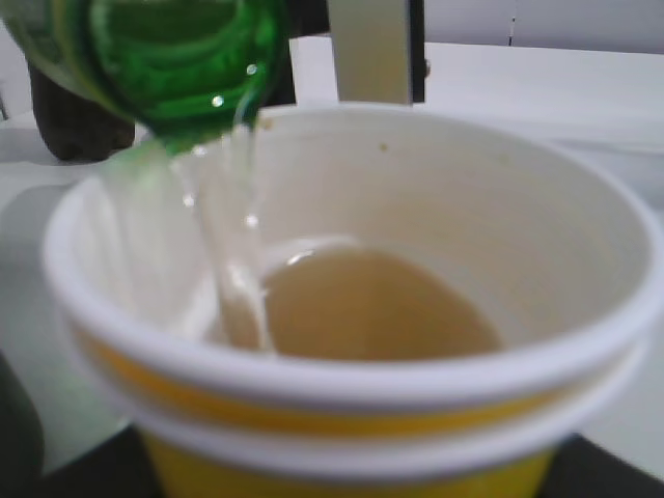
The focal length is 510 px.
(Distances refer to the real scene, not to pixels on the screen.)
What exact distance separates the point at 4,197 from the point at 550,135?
14.33 inches

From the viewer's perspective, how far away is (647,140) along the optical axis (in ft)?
1.189

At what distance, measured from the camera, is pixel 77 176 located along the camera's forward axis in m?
0.328

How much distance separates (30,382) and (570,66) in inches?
21.23

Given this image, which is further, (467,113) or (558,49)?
(558,49)

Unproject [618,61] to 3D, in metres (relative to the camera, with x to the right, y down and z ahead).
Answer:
(0.300, -0.178, 0.539)

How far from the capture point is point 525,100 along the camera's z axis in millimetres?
445

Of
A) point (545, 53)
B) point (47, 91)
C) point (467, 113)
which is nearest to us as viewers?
point (47, 91)

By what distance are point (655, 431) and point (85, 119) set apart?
1.124 feet

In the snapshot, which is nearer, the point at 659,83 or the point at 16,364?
the point at 16,364

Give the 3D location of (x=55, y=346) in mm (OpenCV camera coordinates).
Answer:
(-105, 43, 195)

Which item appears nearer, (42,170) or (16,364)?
(16,364)

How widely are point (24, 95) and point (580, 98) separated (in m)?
0.484

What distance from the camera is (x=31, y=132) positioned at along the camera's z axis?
40.3 cm

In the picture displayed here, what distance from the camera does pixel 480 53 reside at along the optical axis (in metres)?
0.583

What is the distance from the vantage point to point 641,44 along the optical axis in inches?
23.38

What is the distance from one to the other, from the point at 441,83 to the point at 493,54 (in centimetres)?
12.4

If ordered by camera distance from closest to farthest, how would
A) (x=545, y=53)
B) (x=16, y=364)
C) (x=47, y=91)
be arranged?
(x=16, y=364) < (x=47, y=91) < (x=545, y=53)

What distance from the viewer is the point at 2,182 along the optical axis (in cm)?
32.5

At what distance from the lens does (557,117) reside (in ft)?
1.334

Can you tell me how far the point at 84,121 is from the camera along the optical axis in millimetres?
336

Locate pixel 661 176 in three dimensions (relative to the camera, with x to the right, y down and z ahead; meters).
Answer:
(0.201, -0.034, 0.315)

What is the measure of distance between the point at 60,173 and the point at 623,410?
0.332 metres
